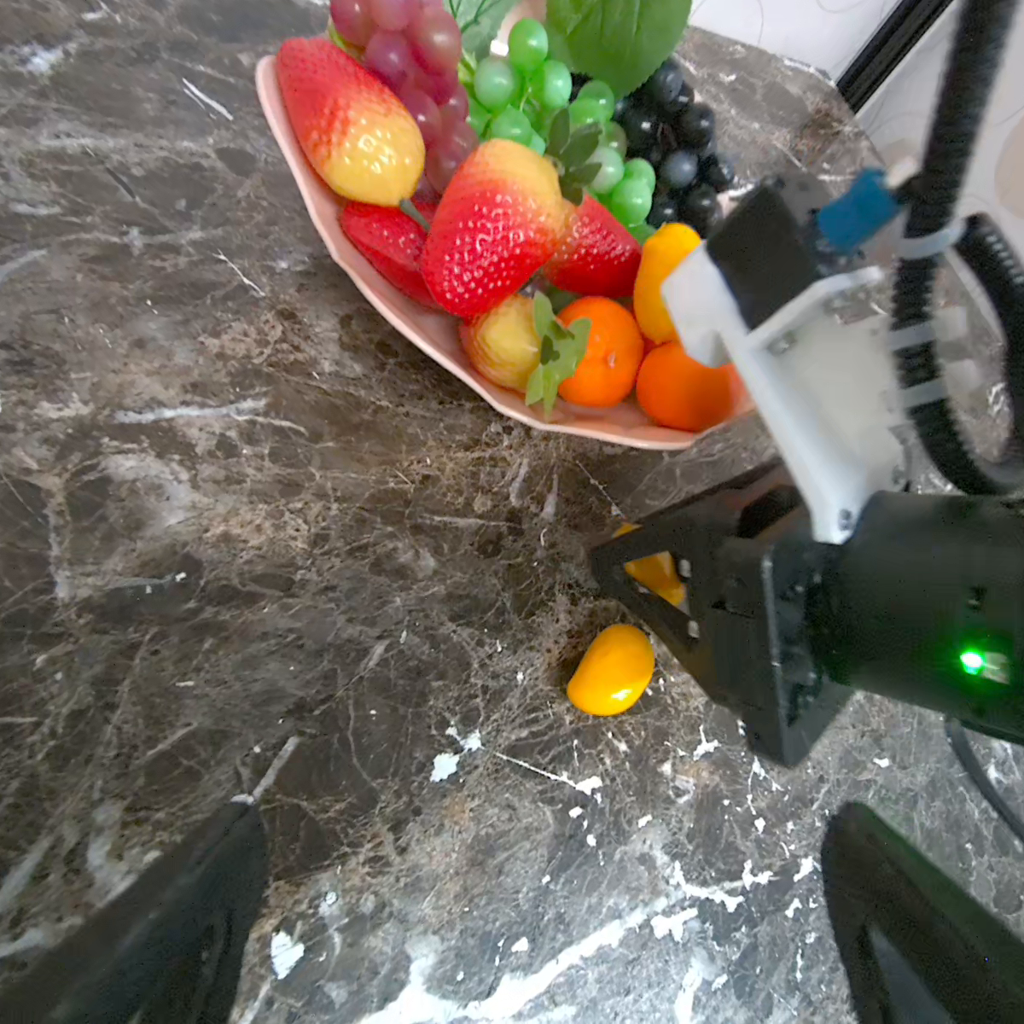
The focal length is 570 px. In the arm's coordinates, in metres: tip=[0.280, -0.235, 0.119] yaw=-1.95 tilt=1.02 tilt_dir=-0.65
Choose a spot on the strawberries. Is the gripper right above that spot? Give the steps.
Strawberries: at (492, 231)
Spot straight below the gripper: (398, 845)
Gap right in the picture ~ -0.005 m (measured parallel to the ground, though from here the point appears right of the landing spot)
Gap up in the picture ~ 0.165 m
Picture right, in the arm's axes = (cos(yaw), sin(yaw)) = (cos(-1.95), sin(-1.95)) = (-0.370, -0.929)
Picture up, in the arm's axes = (-sin(yaw), cos(yaw)) = (0.929, -0.370)
Move = gap right * picture right + gap up * picture up = -0.005 * (-0.370, -0.929) + 0.165 * (0.929, -0.370) = (0.155, -0.056) m
Target = tip + move = (0.280, -0.235) + (0.155, -0.056) = (0.435, -0.291) m
Length of the move = sqrt(0.155**2 + (-0.056)**2) = 0.165 m
Lined up (within 0.02 m)? 0.165 >= 0.02, so no
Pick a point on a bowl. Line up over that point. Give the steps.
Bowl: at (582, 427)
Spot straight below the gripper: (398, 845)
Gap right in the picture ~ 0.039 m
Gap up in the picture ~ 0.121 m
Picture right, in the arm's axes = (cos(yaw), sin(yaw)) = (cos(-1.95), sin(-1.95)) = (-0.370, -0.929)
Picture up, in the arm's axes = (-sin(yaw), cos(yaw)) = (0.929, -0.370)
Move = gap right * picture right + gap up * picture up = 0.039 * (-0.370, -0.929) + 0.121 * (0.929, -0.370) = (0.098, -0.081) m
Target = tip + move = (0.280, -0.235) + (0.098, -0.081) = (0.378, -0.316) m
Length of the move = sqrt(0.098**2 + (-0.081)**2) = 0.127 m
Already lined up (within 0.02 m)? 0.127 >= 0.02, so no
